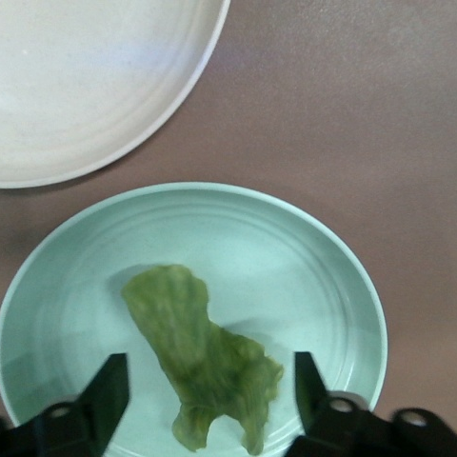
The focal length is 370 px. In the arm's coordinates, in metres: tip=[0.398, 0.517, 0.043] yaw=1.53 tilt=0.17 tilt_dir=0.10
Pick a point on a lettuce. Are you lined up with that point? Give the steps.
Lettuce: at (200, 358)
Where the gripper would land: (214, 309)
Gap right in the image ≈ -0.007 m
Gap up in the image ≈ -0.016 m
Image right, in the arm's axes = (cos(yaw), sin(yaw)) = (cos(1.53), sin(1.53)) = (0.041, 0.999)
Image up, in the arm's axes = (-sin(yaw), cos(yaw)) = (-0.999, 0.041)
Move = gap right · image right + gap up · image up = -0.007 · (0.041, 0.999) + (-0.016) · (-0.999, 0.041) = (0.016, -0.008) m
Target = tip + move = (0.398, 0.517) + (0.016, -0.008) = (0.414, 0.509) m
Distance to move = √(0.016² + (-0.008)²) = 0.018 m
Lined up (within 0.02 m)? 0.018 < 0.02, so yes
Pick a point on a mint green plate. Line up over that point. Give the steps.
Mint green plate: at (310, 276)
Where the gripper would land: (214, 309)
Gap right in the image ≈ 0.054 m
Gap up in the image ≈ 0.020 m
Image right, in the arm's axes = (cos(yaw), sin(yaw)) = (cos(1.53), sin(1.53)) = (0.041, 0.999)
Image up, in the arm's axes = (-sin(yaw), cos(yaw)) = (-0.999, 0.041)
Move = gap right · image right + gap up · image up = 0.054 · (0.041, 0.999) + 0.020 · (-0.999, 0.041) = (-0.018, 0.055) m
Target = tip + move = (0.398, 0.517) + (-0.018, 0.055) = (0.380, 0.572) m
Distance to move = √((-0.018)² + 0.055²) = 0.058 m
Lined up already (within 0.02 m)? 0.058 ≥ 0.02, so no
